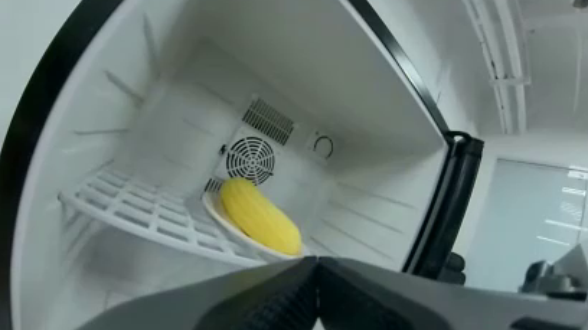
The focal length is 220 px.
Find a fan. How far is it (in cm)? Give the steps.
Position in the image: (250, 160)
Edge pixels: (227, 152), (273, 165)
Size in the image = √((273 - 227)² + (165 - 152)²) = 48 px
Real size ≈ 7.8 cm
Distance = focal length × real size / size in the image = 220 × 7.8 / 48 = 35.8 cm
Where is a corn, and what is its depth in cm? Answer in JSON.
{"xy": [265, 224], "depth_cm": 21.9}
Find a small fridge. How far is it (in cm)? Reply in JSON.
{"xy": [226, 52], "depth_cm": 29.8}
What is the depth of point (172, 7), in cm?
12.9
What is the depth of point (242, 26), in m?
0.233
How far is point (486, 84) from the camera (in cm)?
210.6
